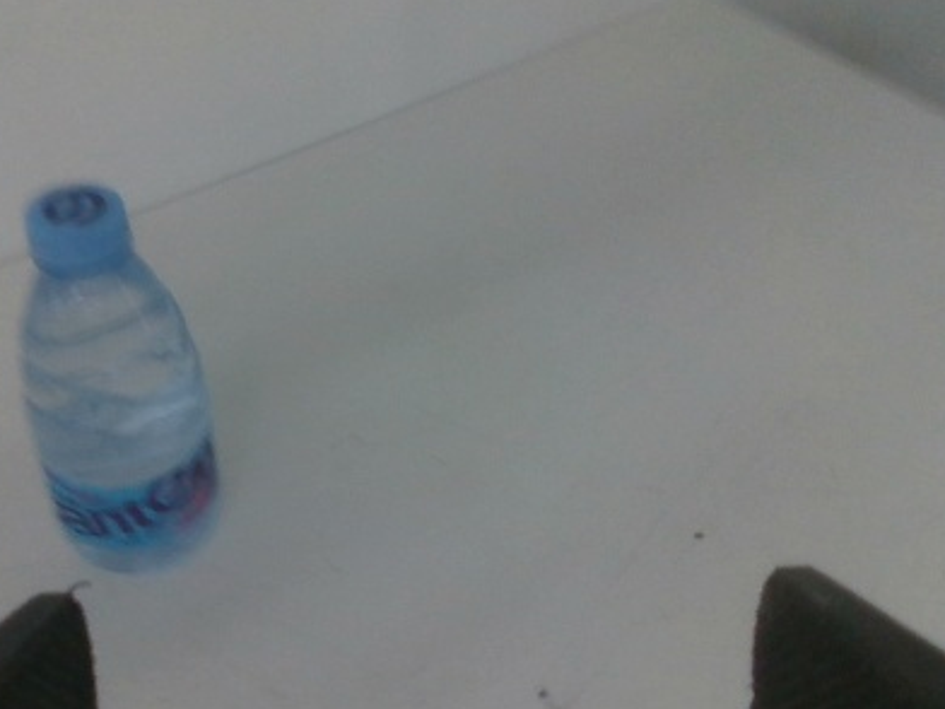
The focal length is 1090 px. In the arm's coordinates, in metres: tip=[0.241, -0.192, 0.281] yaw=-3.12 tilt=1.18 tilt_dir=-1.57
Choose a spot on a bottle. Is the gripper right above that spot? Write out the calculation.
Bottle: pixel (116, 403)
Where the gripper would land: below the picture
Gap right in the picture: about -0.093 m
Gap up in the picture: about 0.207 m
Picture right, in the arm's axes = (cos(yaw), sin(yaw)) = (cos(-3.12), sin(-3.12)) = (-1.000, -0.022)
Picture up, in the arm's axes = (-sin(yaw), cos(yaw)) = (0.022, -1.000)
Move = gap right * picture right + gap up * picture up = -0.093 * (-1.000, -0.022) + 0.207 * (0.022, -1.000) = (0.098, -0.205) m
Target = tip + move = (0.241, -0.192) + (0.098, -0.205) = (0.339, -0.397) m
Length of the move = sqrt(0.098^2 + (-0.205)^2) = 0.227 m
Lined up (within 0.02 m)? 0.227 >= 0.02, so no
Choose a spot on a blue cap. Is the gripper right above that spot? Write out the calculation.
Blue cap: pixel (75, 220)
Where the gripper would land: below the picture
Gap right in the picture: about -0.097 m
Gap up in the picture: about 0.222 m
Picture right, in the arm's axes = (cos(yaw), sin(yaw)) = (cos(-3.12), sin(-3.12)) = (-1.000, -0.022)
Picture up, in the arm's axes = (-sin(yaw), cos(yaw)) = (0.022, -1.000)
Move = gap right * picture right + gap up * picture up = -0.097 * (-1.000, -0.022) + 0.222 * (0.022, -1.000) = (0.102, -0.220) m
Target = tip + move = (0.241, -0.192) + (0.102, -0.220) = (0.343, -0.412) m
Length of the move = sqrt(0.102^2 + (-0.220)^2) = 0.242 m
Lined up (within 0.02 m)? 0.242 >= 0.02, so no
